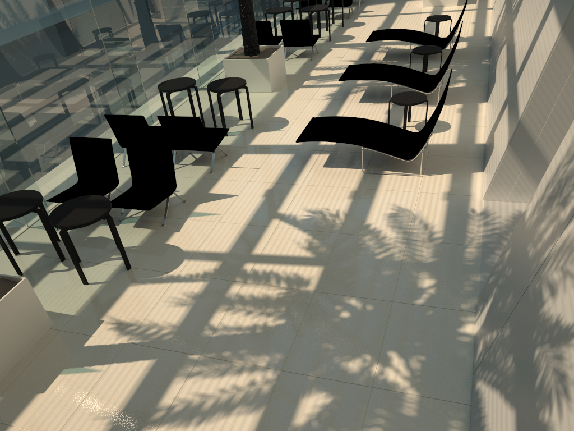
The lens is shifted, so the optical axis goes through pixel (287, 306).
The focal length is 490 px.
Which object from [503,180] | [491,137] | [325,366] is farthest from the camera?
[491,137]

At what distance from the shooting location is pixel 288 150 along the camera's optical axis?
794 cm

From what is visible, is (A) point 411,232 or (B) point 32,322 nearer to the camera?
(B) point 32,322

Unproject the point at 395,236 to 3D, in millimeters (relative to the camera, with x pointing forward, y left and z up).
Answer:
(5827, -1293, 834)

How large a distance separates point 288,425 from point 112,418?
153cm

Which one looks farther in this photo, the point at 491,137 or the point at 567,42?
the point at 491,137

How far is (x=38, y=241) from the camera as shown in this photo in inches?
258

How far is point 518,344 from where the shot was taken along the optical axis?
328 cm

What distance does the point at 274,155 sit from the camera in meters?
7.86

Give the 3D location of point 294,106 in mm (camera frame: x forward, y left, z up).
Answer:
(9428, -135, 3858)

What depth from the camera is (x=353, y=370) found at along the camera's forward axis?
4.35m

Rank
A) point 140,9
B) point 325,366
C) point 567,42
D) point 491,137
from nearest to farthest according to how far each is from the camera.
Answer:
point 325,366 < point 567,42 < point 491,137 < point 140,9

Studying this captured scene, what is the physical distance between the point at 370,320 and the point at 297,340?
756 mm

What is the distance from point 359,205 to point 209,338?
113 inches

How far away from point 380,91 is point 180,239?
5700 mm

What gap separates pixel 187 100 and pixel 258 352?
25.0 feet

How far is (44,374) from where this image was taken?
4.68m

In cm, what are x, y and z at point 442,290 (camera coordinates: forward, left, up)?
(502, -160, 16)

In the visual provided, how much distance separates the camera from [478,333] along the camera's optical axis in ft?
14.5

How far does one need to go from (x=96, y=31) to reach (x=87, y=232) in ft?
11.2

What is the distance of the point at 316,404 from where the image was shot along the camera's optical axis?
4.10m

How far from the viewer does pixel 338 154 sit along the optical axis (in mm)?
7666
